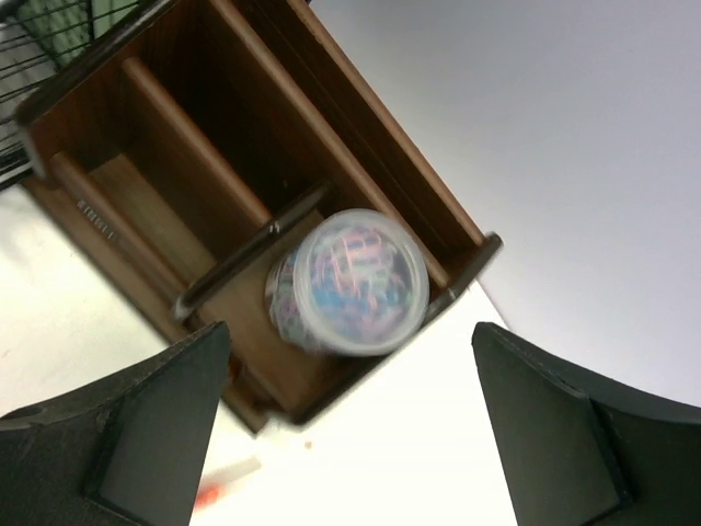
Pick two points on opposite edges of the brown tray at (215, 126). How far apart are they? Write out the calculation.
Actual size: about 17.7 cm
Opposite edges: (125, 295), (371, 92)
Apparent size = sqrt((371 - 125)^2 + (295 - 92)^2) = 319 px
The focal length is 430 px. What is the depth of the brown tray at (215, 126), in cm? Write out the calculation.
Distance = focal length * actual size / apparent size = 430 * 17.7 / 319 = 23.9 cm
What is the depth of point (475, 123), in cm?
31.2
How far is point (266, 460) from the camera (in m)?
0.277
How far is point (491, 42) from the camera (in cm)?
27.3
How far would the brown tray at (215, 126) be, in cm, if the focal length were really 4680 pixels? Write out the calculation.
Distance = focal length * actual size / apparent size = 4680 * 17.7 / 319 = 259.7 cm
